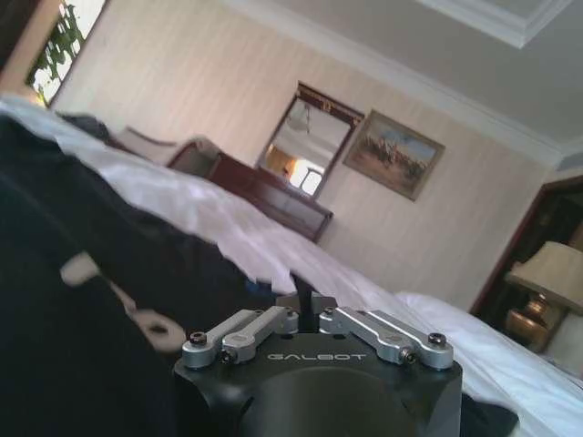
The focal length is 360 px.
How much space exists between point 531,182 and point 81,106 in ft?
15.26

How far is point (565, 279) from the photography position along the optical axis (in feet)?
6.61

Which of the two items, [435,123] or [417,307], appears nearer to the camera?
[417,307]

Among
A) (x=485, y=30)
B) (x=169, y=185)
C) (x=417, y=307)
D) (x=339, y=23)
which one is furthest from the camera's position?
(x=339, y=23)

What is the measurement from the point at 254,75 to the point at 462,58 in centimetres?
193.8

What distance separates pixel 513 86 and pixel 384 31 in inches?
45.56

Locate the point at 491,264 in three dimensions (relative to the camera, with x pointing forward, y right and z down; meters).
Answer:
(3.387, 1.939, 0.413)

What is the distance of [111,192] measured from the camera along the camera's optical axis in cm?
37.9

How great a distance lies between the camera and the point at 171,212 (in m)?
0.48

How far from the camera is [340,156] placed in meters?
3.54

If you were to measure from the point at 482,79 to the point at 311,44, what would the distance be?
165.6cm

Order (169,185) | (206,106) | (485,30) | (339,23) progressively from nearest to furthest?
1. (169,185)
2. (485,30)
3. (339,23)
4. (206,106)

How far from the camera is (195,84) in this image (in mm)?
3725

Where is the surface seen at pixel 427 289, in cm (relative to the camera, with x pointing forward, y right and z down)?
(342.5, 134.2, 66.2)

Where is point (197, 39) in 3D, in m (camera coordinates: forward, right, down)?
(3.740, -0.956, -1.916)

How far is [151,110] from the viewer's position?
12.324 feet

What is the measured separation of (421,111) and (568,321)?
2.20 m

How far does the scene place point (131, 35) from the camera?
3.81 m

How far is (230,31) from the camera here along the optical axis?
3.71m

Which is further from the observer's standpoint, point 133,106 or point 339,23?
point 133,106

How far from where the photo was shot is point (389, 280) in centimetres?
347.4

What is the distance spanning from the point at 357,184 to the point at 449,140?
0.98 metres

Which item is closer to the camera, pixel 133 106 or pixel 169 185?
pixel 169 185
